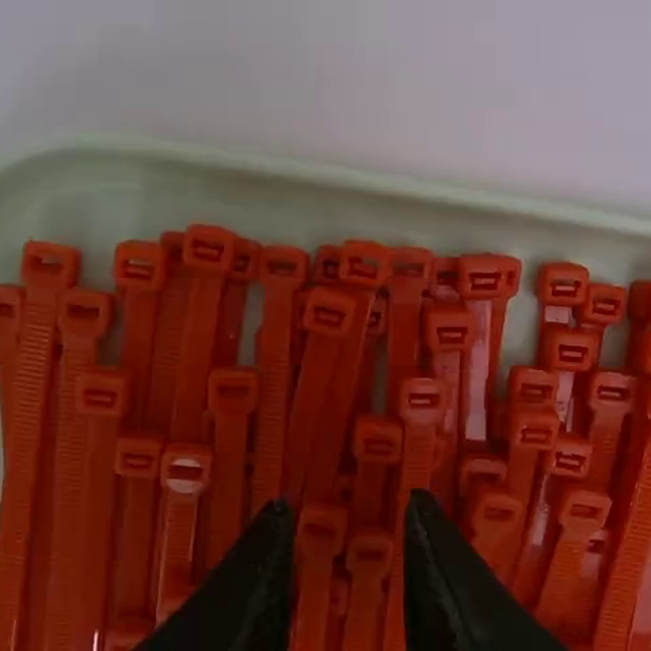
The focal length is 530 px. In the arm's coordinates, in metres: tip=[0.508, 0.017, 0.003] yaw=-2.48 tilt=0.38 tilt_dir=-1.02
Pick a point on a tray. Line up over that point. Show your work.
Tray: pixel (87, 193)
Where the gripper would land: (347, 494)
Offset right in the image ~ -0.050 m
Offset up in the image ~ 0.061 m
Image right, in the arm's axes = (cos(yaw), sin(yaw)) = (cos(-2.48), sin(-2.48)) = (-0.789, -0.614)
Image up, in the arm's axes = (-sin(yaw), cos(yaw)) = (0.614, -0.789)
Move = offset right * image right + offset up * image up = -0.050 * (-0.789, -0.614) + 0.061 * (0.614, -0.789) = (0.077, -0.017) m
New position = tip + move = (0.508, 0.017) + (0.077, -0.017) = (0.585, 0.000) m
Length of the move = sqrt(0.077**2 + (-0.017)**2) = 0.079 m
Lined up already (within 0.02 m)? 0.079 >= 0.02, so no
